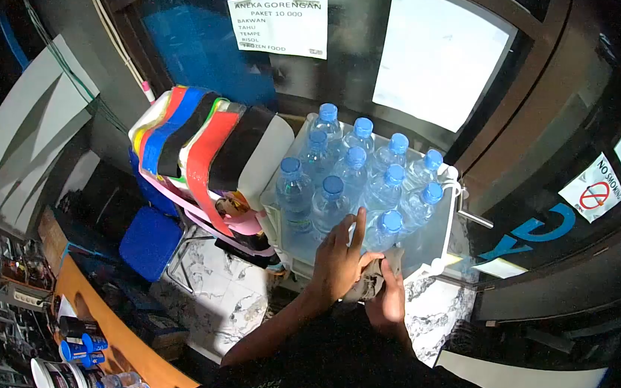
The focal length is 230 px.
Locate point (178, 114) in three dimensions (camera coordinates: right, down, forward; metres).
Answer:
(-0.278, -0.174, 0.409)

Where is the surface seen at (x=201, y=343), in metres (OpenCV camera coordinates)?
(-0.719, 1.007, 1.170)

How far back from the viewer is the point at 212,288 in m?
1.367

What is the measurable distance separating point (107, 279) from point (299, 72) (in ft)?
7.575

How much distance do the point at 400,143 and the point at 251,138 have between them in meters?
0.252

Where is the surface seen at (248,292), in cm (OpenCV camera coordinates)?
(-40.2, 63.9, 136.2)

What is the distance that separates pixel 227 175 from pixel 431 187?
1.050 ft

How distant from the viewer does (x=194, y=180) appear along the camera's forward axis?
0.361m

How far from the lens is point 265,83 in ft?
2.945

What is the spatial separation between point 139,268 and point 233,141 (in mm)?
1243

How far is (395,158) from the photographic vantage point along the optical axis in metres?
0.393

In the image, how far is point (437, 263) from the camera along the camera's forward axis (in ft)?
1.066

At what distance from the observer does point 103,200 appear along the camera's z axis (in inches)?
64.68

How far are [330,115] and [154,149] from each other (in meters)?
0.337

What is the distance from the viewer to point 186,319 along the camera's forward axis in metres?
1.195

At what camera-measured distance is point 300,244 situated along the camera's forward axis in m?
0.481

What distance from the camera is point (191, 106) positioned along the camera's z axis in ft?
1.373

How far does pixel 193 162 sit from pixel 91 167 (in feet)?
9.107
